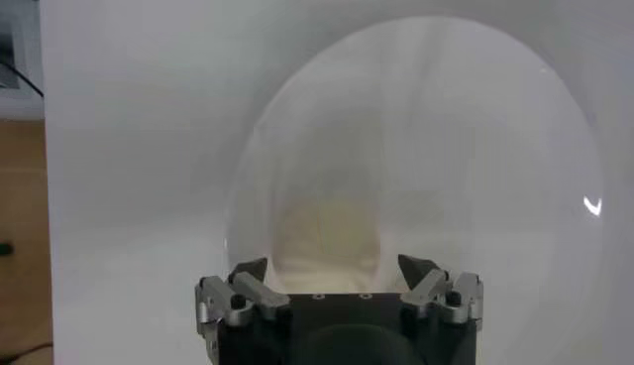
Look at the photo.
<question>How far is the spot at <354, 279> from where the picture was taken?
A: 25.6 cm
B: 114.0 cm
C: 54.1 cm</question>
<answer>A: 25.6 cm</answer>
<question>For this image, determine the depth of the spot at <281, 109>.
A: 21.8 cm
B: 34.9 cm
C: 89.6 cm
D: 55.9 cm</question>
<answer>A: 21.8 cm</answer>
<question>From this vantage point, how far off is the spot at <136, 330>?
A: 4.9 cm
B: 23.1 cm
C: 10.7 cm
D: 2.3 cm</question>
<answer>B: 23.1 cm</answer>
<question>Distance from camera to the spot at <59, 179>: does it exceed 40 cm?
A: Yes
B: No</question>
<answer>B: No</answer>
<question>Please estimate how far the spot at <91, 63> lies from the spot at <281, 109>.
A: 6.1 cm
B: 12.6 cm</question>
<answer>B: 12.6 cm</answer>
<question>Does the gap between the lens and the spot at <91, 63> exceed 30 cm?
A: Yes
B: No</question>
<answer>B: No</answer>
